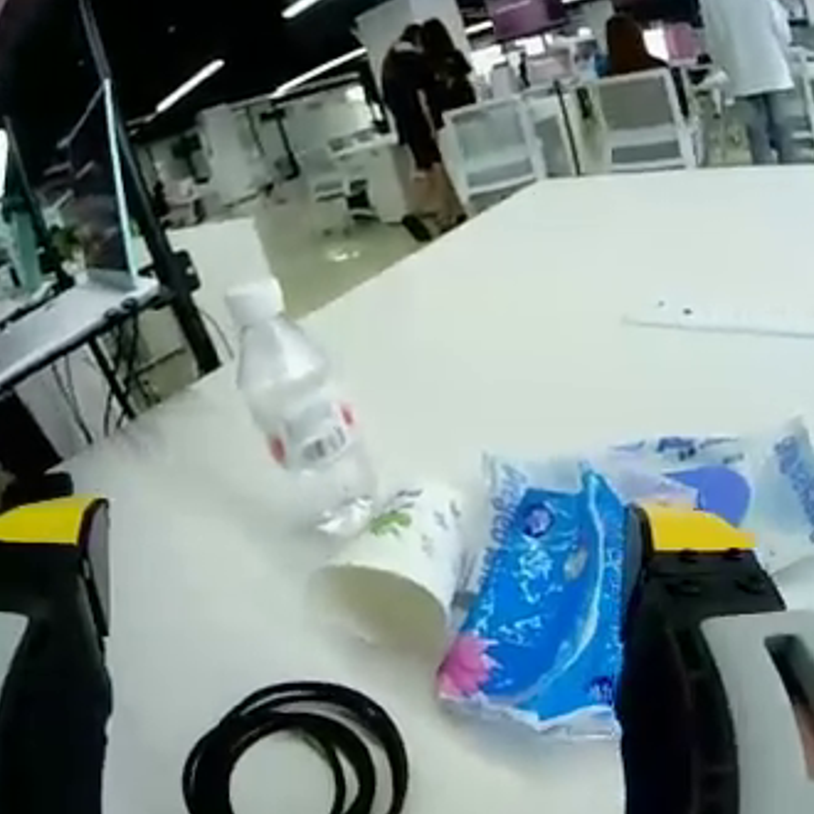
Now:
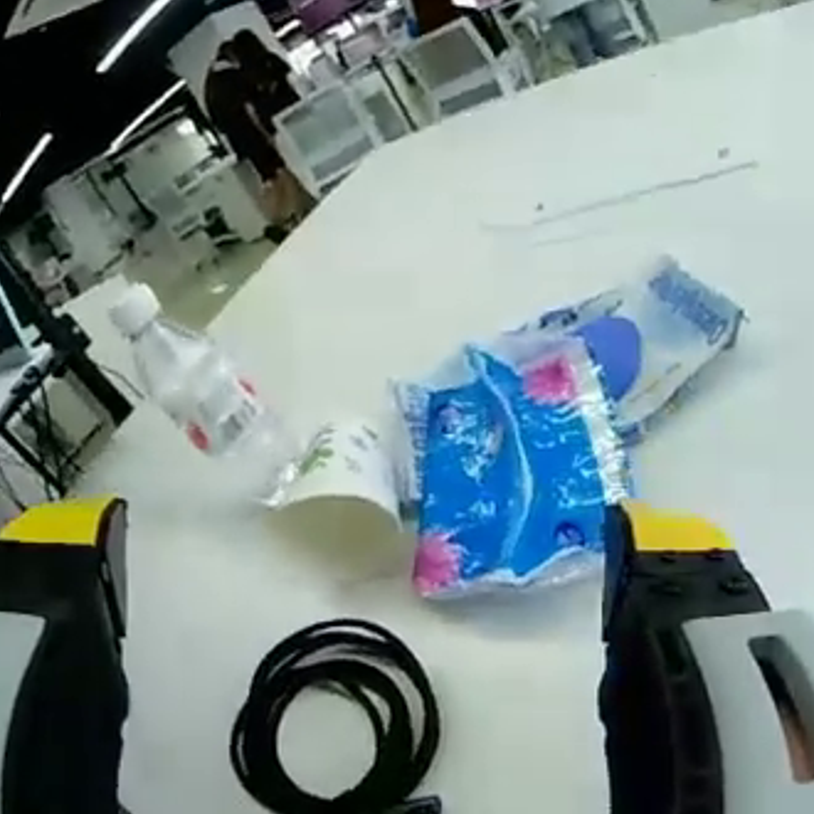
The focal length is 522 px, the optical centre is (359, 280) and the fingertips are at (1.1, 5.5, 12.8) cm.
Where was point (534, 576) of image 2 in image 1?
[554, 724]
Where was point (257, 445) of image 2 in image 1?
[335, 473]
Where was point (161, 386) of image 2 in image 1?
[254, 379]
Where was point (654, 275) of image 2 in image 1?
[783, 438]
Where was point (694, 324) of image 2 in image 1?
[805, 512]
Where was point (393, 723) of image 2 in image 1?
[357, 797]
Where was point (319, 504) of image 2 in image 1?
[378, 576]
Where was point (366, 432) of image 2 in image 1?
[451, 509]
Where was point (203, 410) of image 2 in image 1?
[289, 428]
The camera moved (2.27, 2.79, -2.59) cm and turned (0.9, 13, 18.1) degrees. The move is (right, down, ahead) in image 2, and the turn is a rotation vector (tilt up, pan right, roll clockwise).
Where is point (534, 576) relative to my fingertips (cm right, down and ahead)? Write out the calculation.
Match in image 1: (554, 724)
Lens distortion: too large to triangulate
Estimated depth ≈ 17.8 cm
Right of the camera ≈ 7.1 cm
Down from the camera ≈ 12.0 cm
From the fingertips = (right, down, depth) - fingertips = (7.1, 12.0, 17.8) - (1.1, 5.5, 12.8) = (6.0, 6.5, 5.0) cm
Would closing now pinch that exact spot? no
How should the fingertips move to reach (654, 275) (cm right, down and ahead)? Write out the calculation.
Match in image 1: (783, 438)
Lens distortion: too large to triangulate
Estimated depth ≈ 30.9 cm
Right of the camera ≈ 19.7 cm
Down from the camera ≈ -0.3 cm
From the fingertips = (right, down, depth) - fingertips = (19.7, -0.3, 30.9) - (1.1, 5.5, 12.8) = (18.6, -5.8, 18.1) cm
Would closing now pinch that exact spot? no
